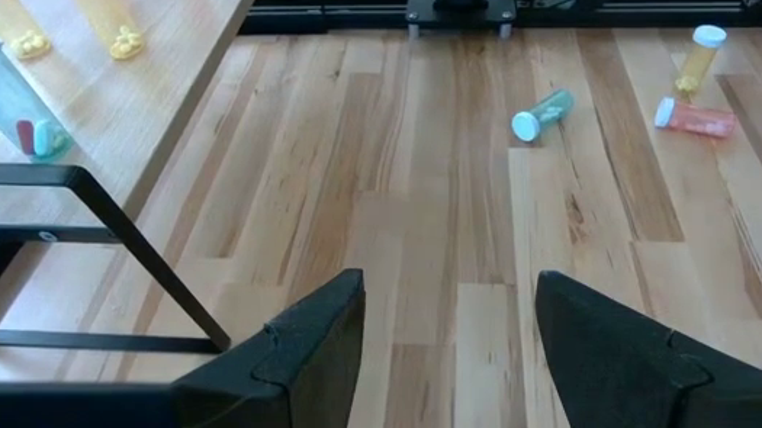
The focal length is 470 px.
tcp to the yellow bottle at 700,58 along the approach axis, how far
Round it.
Still 36 centimeters.
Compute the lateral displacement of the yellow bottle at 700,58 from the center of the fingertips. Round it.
25 centimeters to the right.
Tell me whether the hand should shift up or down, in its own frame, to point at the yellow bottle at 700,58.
Move the gripper up.
